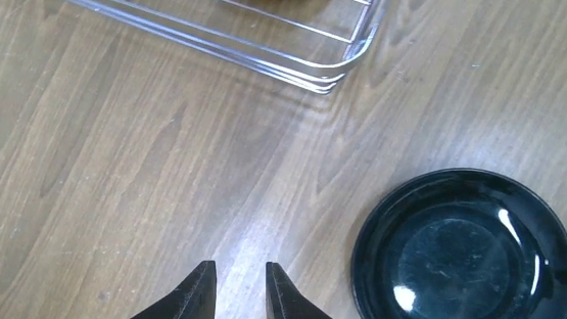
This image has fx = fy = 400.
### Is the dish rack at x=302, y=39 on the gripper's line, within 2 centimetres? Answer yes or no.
No

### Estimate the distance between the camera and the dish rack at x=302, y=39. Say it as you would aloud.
Thirty-one centimetres

